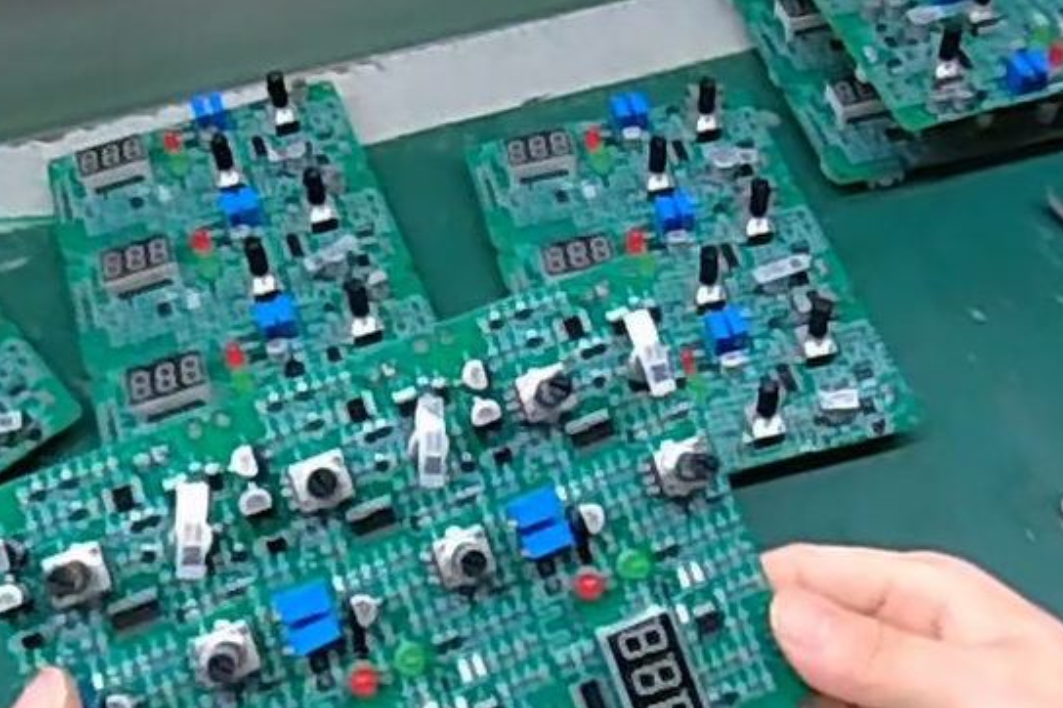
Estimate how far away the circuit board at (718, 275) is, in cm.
43.0
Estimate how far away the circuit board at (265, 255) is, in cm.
44.1
